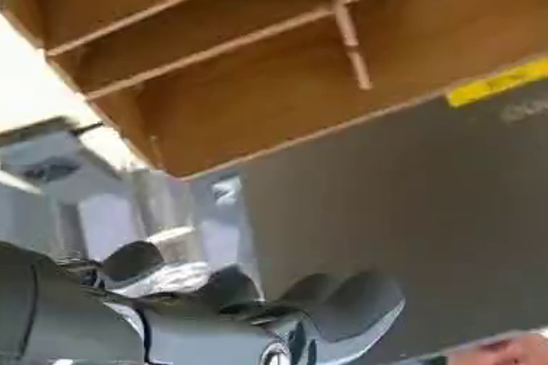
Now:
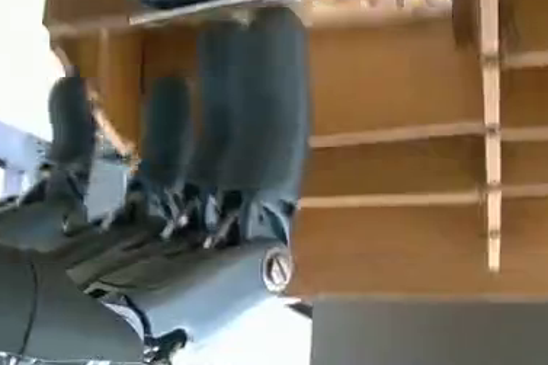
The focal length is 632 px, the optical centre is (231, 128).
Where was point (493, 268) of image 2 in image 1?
[366, 83]
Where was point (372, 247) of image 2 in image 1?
[270, 108]
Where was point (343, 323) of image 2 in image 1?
[277, 225]
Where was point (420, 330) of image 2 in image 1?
[343, 208]
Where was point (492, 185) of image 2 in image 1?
out of view
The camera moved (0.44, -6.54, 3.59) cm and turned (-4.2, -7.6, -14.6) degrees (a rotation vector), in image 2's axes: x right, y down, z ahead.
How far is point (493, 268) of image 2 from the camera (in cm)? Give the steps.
Match in image 1: (366, 83)
Lens distortion: small
Corrected for the turn = (366, 83) rotated by (4.2, 7.6, 14.6) degrees = (470, 82)
Shift in y = 82 − 268 = -186 px
Pixels from centre = 82 − 128 = -46 px
Depth = (focal length × move down − pixels from centre × move ahead) ÷ shift = (632 × (-6.54) − (-46) × 3.59) ÷ (-186) = (-4133.28 − (-165.14)) ÷ (-186) = -3968.14 ÷ (-186) = 21.3 cm
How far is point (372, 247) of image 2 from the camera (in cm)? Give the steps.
Match in image 1: (270, 108)
Lens distortion: small
Corrected for the turn = (270, 108) rotated by (4.2, 7.6, 14.6) degrees = (365, 83)
Shift in y = 83 − 247 = -164 px
Pixels from centre = 83 − 128 = -45 px
Depth = (focal length × move down − pixels from centre × move ahead) ÷ shift = (632 × (-6.54) − (-45) × 3.59) ÷ (-164) = (-4133.28 − (-161.55)) ÷ (-164) = -3971.73 ÷ (-164) = 24.2 cm
